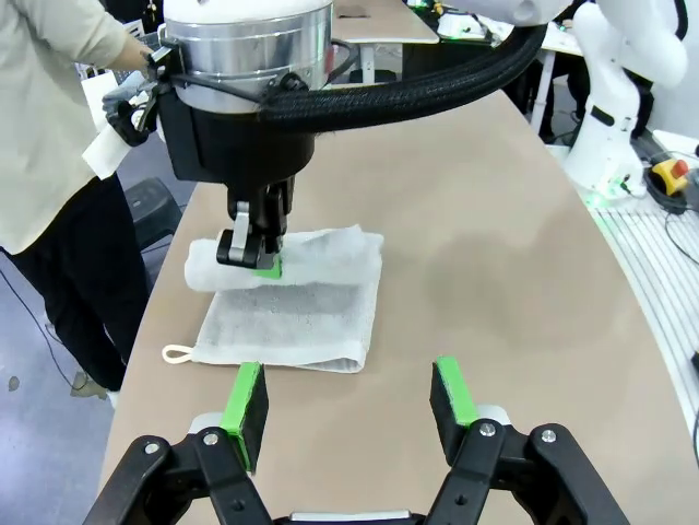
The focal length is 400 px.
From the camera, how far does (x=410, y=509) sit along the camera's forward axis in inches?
10.95

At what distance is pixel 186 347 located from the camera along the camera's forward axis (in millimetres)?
387

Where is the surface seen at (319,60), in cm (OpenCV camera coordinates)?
(-1.5, -10.8, 18.6)

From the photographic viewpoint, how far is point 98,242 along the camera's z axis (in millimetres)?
669

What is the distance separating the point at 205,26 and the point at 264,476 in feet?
1.06

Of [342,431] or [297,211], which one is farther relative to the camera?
[297,211]

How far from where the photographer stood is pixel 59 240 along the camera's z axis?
605 millimetres

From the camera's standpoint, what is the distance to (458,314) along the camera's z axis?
40.5cm

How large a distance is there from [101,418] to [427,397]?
4.554 ft

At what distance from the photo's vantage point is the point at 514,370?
357 mm

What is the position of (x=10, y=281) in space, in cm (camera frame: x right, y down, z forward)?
(-194.4, 6.8, 168.4)

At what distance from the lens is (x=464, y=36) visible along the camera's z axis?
157.9 cm

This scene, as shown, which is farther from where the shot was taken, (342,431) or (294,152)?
(342,431)

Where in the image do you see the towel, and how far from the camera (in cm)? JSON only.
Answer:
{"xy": [300, 312], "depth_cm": 41.7}

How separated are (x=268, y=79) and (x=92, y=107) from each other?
1131 mm

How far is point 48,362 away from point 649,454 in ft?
6.41

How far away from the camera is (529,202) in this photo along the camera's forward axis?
527mm

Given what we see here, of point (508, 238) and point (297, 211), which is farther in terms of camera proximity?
point (297, 211)
